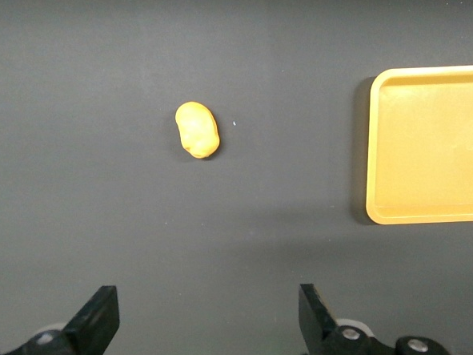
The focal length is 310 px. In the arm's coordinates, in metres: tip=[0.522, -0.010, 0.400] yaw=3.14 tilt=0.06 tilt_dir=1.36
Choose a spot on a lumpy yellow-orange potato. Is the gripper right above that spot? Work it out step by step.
Lumpy yellow-orange potato: pixel (197, 124)
Spot straight below the gripper: (226, 189)
Gap right in the image ≈ -0.042 m
Gap up in the image ≈ 0.112 m
Image right, in the arm's axes = (cos(yaw), sin(yaw)) = (cos(3.14), sin(3.14)) = (-1.000, 0.002)
Image up, in the arm's axes = (-sin(yaw), cos(yaw)) = (-0.002, -1.000)
Move = gap right × image right + gap up × image up = -0.042 × (-1.000, 0.002) + 0.112 × (-0.002, -1.000) = (0.042, -0.112) m
New position = tip + move = (0.522, -0.010) + (0.042, -0.112) = (0.564, -0.122) m
Length of the move = √(0.042² + (-0.112)²) = 0.120 m
Lined up (within 0.02 m)? 0.120 ≥ 0.02, so no
